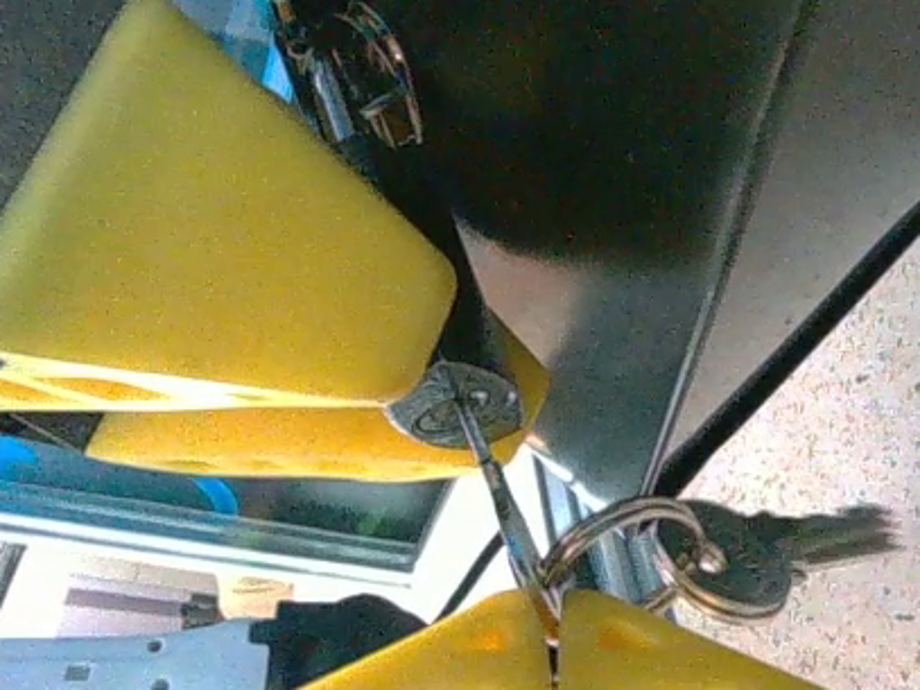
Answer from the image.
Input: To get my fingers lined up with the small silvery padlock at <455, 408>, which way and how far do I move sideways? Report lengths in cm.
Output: left by 1.1 cm
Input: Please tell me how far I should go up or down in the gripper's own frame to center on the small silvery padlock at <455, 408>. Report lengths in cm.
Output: up by 2.0 cm
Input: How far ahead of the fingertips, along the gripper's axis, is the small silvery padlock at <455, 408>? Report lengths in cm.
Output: roughly 1.3 cm
